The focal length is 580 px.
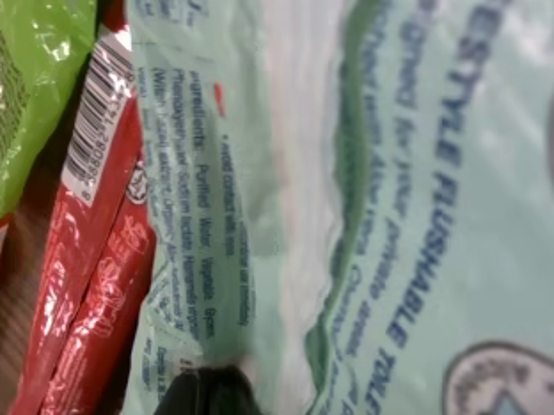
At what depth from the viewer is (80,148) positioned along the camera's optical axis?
110 millimetres

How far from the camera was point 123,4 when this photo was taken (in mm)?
101

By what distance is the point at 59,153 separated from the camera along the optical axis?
131mm

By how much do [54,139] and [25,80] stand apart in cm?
1.8

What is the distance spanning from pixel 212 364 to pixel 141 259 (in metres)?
0.026

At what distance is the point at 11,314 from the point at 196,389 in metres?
0.107

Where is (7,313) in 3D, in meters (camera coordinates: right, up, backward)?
(-0.081, -0.032, -0.167)

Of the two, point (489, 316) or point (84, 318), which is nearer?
point (489, 316)

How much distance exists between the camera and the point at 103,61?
10.5 centimetres

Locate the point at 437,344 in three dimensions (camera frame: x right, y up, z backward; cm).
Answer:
(1.7, -1.4, -6.4)

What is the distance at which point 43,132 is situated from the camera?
0.394ft

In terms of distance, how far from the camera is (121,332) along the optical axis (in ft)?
0.385

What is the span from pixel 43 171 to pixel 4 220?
0.017 meters

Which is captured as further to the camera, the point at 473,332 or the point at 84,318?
the point at 84,318

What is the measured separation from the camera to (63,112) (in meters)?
0.126

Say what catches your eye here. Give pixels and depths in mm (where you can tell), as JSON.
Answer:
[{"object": "wipes pack", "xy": [499, 139]}, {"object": "red packet", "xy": [91, 263], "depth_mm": 114}]

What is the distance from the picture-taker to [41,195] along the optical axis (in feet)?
0.463
